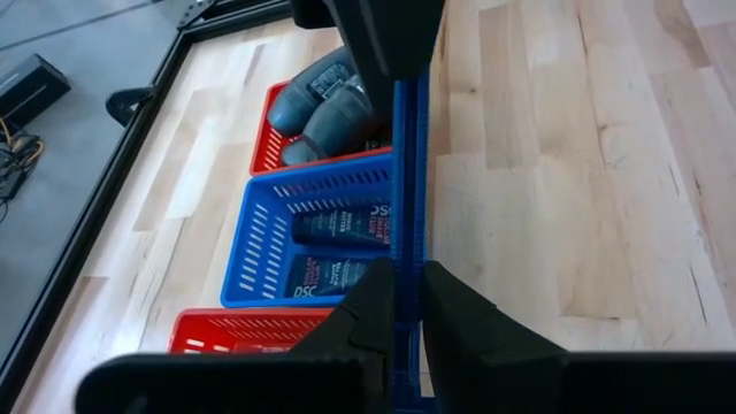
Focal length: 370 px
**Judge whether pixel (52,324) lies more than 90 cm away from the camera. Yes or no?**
no

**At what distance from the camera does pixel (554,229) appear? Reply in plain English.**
Looking through the camera, pixel (554,229) is about 26.8 cm away.

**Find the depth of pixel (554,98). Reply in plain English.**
Pixel (554,98) is at a depth of 33.1 cm.

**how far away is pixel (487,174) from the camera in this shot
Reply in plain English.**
From where the picture was taken, pixel (487,174) is about 31.2 cm away.

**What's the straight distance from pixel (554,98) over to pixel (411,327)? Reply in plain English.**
In the real scene, pixel (554,98) and pixel (411,327) are separated by 30.9 cm, point to point.

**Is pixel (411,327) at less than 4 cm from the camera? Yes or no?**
no

